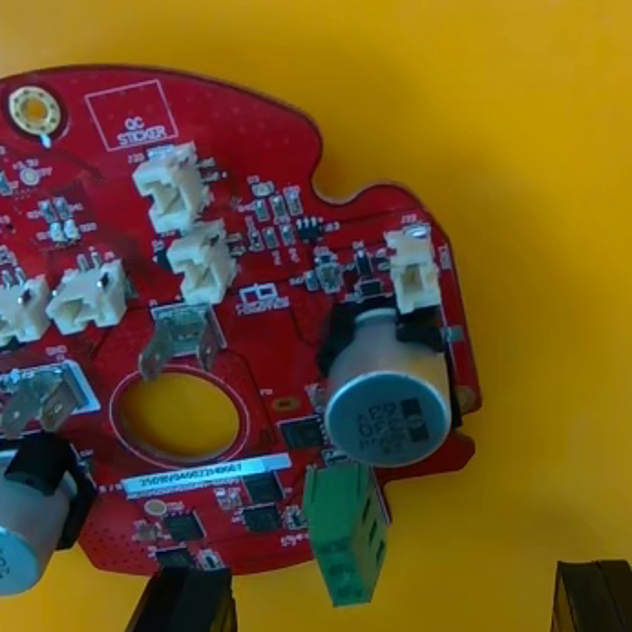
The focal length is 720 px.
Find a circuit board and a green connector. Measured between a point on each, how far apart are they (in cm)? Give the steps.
Circuit board: pixel (238, 262), depth: about 9.5 cm
Green connector: pixel (346, 517), depth: about 10.5 cm
Offset across the image: about 4.0 cm
Depth offset = 10.5 - 9.5 = 1.0 cm
Total distance = sqrt(offset across the image^2 + depth offset^2) = sqrt(4.0^2 + 1.0^2) = 4.1 cm
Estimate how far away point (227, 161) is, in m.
0.088
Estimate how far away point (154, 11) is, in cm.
9.7
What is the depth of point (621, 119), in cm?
10.1
